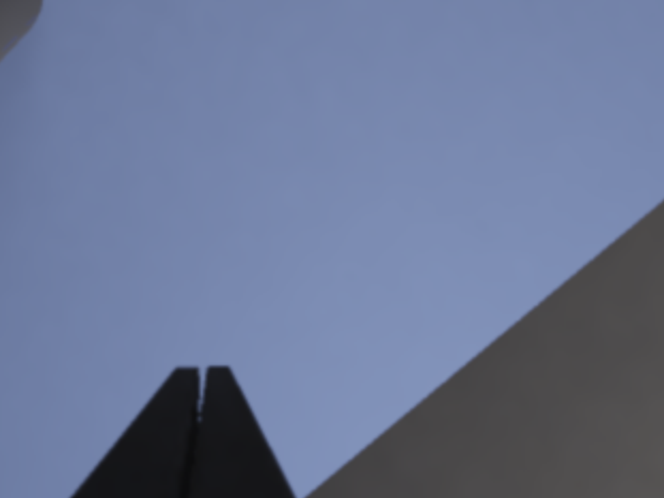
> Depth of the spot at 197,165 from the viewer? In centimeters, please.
36.7
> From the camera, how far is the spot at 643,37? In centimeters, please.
35.4
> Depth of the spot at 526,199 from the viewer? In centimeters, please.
39.2
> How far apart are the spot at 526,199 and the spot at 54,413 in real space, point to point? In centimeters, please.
27.6
